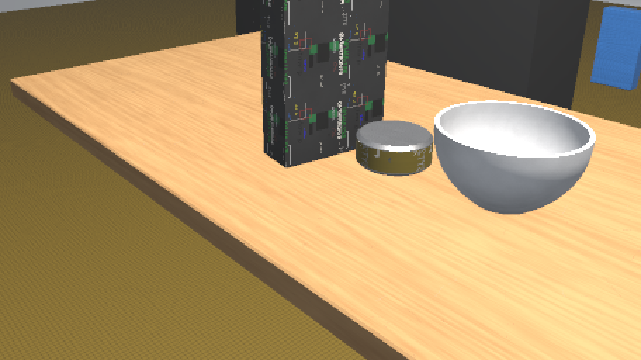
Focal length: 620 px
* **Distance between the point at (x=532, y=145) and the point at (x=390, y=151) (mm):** 146
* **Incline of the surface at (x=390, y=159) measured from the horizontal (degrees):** 90
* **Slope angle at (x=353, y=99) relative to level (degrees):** 90
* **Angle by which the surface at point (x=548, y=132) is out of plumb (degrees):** 11
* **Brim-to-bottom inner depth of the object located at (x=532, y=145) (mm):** 71
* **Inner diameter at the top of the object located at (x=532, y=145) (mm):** 134
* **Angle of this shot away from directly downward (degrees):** 63
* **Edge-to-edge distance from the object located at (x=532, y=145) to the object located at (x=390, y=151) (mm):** 26
